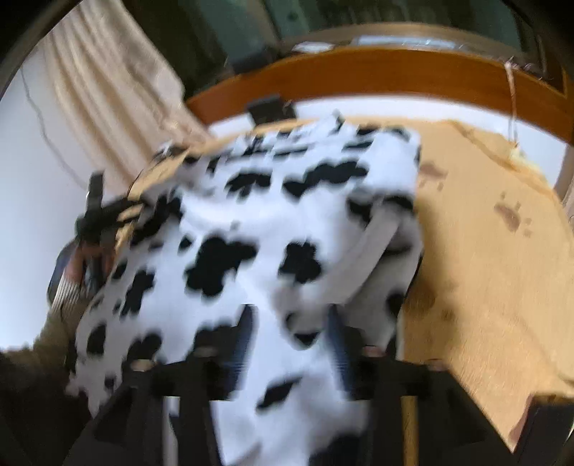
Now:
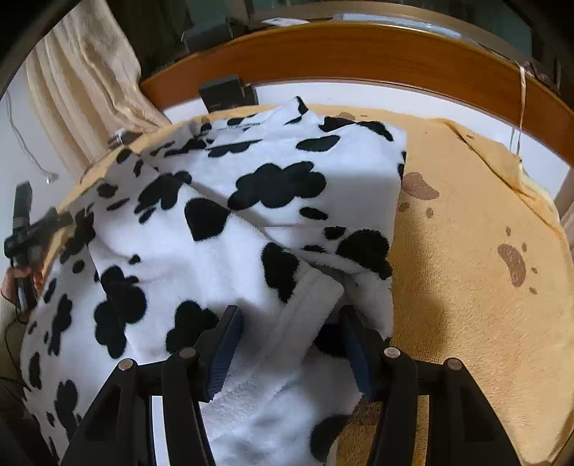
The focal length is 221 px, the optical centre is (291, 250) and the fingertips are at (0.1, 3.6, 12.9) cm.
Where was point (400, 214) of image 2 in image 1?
[418, 190]
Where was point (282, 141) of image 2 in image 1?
[331, 146]
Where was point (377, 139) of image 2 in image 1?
[398, 142]
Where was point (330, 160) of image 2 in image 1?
[368, 157]
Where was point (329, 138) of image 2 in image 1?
[365, 143]
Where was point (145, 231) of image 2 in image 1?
[244, 203]
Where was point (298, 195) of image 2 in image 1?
[353, 175]
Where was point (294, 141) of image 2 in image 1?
[340, 146]
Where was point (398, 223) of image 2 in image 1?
[417, 195]
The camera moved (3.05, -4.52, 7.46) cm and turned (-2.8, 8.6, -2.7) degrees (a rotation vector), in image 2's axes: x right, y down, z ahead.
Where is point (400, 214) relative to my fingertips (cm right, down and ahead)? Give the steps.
Match in image 1: (418, 190)
Lens distortion: too large to triangulate
Depth ≈ 16.1 cm
Right of the camera ≈ 8.8 cm
Down from the camera ≈ -2.9 cm
Offset = (right, down, depth) - fingertips = (8.8, -2.9, 16.1) - (0.1, 3.6, 12.9) = (8.7, -6.5, 3.2) cm
Is that point where the fingertips would close? no
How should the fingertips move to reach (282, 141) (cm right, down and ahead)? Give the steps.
Match in image 1: (331, 146)
Lens distortion: too large to triangulate
Depth ≈ 21.1 cm
Right of the camera ≈ -0.9 cm
Down from the camera ≈ -11.5 cm
Offset = (right, down, depth) - fingertips = (-0.9, -11.5, 21.1) - (0.1, 3.6, 12.9) = (-1.0, -15.1, 8.2) cm
Is that point where the fingertips would close? no
